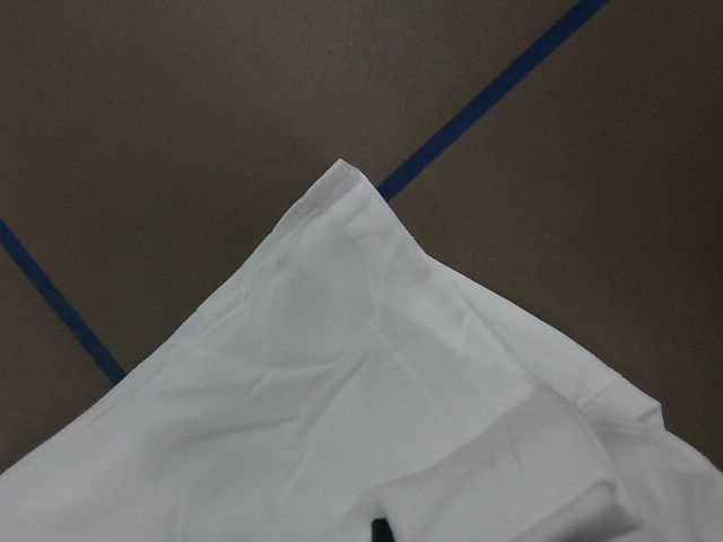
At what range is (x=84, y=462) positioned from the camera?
29.4cm

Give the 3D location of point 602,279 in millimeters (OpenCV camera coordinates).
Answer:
(119, 5, 260)

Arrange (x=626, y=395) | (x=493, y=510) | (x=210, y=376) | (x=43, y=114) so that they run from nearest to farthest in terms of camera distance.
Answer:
(x=493, y=510) → (x=626, y=395) → (x=210, y=376) → (x=43, y=114)

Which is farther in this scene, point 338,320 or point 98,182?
point 98,182

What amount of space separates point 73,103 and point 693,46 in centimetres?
33.6

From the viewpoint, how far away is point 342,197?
0.274 metres

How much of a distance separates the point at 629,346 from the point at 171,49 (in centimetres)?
29.3

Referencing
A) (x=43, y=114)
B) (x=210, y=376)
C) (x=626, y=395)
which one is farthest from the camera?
(x=43, y=114)

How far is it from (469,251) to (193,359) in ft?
0.525

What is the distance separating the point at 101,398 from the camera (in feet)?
0.978

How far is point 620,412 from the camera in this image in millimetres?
256

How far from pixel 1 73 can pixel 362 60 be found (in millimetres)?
220

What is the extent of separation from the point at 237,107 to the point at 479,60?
0.436 ft

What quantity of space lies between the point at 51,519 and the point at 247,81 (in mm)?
270

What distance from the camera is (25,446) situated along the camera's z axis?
304 mm

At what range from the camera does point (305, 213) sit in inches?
10.93

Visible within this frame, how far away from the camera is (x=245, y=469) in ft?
0.924

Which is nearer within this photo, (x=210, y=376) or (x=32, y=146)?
(x=210, y=376)

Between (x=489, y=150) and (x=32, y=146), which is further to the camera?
(x=32, y=146)

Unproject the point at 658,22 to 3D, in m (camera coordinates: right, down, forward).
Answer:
(0.147, -0.124, 0.260)

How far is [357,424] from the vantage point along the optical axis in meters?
0.273

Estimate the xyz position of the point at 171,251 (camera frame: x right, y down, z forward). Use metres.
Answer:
(-0.108, -0.010, 0.294)

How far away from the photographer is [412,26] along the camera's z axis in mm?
277
